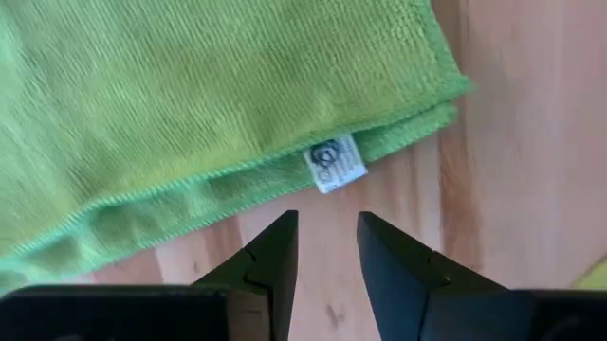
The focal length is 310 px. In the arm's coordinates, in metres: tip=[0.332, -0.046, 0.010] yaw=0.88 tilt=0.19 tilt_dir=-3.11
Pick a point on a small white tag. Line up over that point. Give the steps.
Small white tag: at (334, 160)
Spot straight below the gripper: (337, 204)
Gap right in the image ≈ -0.002 m
Gap up in the image ≈ 0.021 m
Image right, in the arm's axes = (cos(yaw), sin(yaw)) = (cos(0.88), sin(0.88)) = (0.637, 0.771)
Image up, in the arm's axes = (-sin(yaw), cos(yaw)) = (-0.771, 0.637)
Move = gap right * image right + gap up * image up = -0.002 * (0.637, 0.771) + 0.021 * (-0.771, 0.637) = (-0.017, 0.012) m
Goal = tip + move = (0.332, -0.046) + (-0.017, 0.012) = (0.315, -0.034) m
Length of the move = sqrt((-0.017)^2 + 0.012^2) = 0.021 m
Lined up before moving (within 0.02 m)? 0.021 >= 0.02, so no
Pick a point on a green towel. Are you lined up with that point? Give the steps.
Green towel: at (172, 96)
Spot straight below the gripper: (337, 204)
Gap right in the image ≈ -0.068 m
Gap up in the image ≈ 0.046 m
Image right, in the arm's axes = (cos(yaw), sin(yaw)) = (cos(0.88), sin(0.88)) = (0.637, 0.771)
Image up, in the arm's axes = (-sin(yaw), cos(yaw)) = (-0.771, 0.637)
Move = gap right * image right + gap up * image up = -0.068 * (0.637, 0.771) + 0.046 * (-0.771, 0.637) = (-0.079, -0.023) m
Goal = tip + move = (0.332, -0.046) + (-0.079, -0.023) = (0.253, -0.069) m
Length of the move = sqrt((-0.079)^2 + (-0.023)^2) = 0.082 m
Lined up (within 0.02 m)? 0.082 >= 0.02, so no
